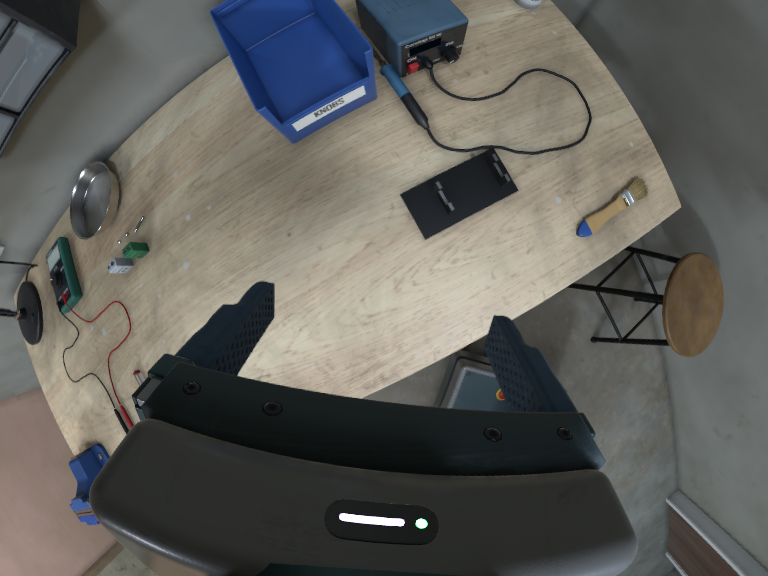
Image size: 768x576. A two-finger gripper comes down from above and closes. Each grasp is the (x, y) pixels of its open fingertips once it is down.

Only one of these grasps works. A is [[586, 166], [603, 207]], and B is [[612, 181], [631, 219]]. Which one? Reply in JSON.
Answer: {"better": "B", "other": "finger_hits_object"}

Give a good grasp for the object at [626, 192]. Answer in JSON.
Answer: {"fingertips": [[609, 184], [626, 223]]}

